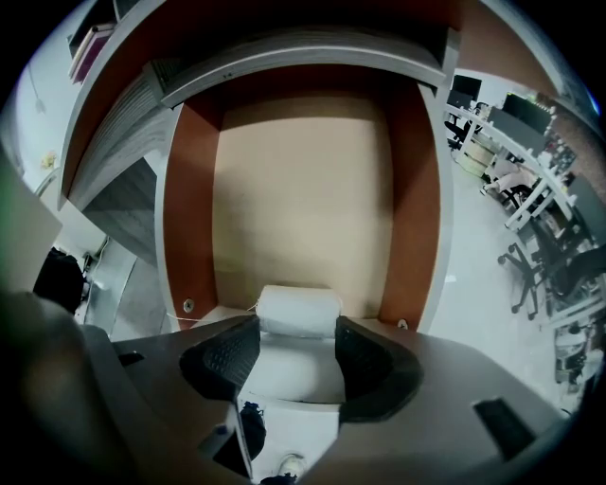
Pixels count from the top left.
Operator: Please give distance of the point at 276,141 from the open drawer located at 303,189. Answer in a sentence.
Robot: A string stretched from the point at 276,141 to the open drawer located at 303,189 would measure 5.5 centimeters.
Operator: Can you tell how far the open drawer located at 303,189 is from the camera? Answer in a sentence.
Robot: The estimated depth of the open drawer located at 303,189 from the camera is 12.2 centimeters.
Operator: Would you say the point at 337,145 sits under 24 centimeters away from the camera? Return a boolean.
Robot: True
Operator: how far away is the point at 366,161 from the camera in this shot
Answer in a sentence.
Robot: The range from the camera to the point at 366,161 is 11.0 centimeters.
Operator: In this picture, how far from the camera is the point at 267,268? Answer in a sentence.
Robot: Measured from the camera, the point at 267,268 is 13.6 centimeters away.
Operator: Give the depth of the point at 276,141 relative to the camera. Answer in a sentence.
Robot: The camera is separated from the point at 276,141 by 11.7 centimeters.
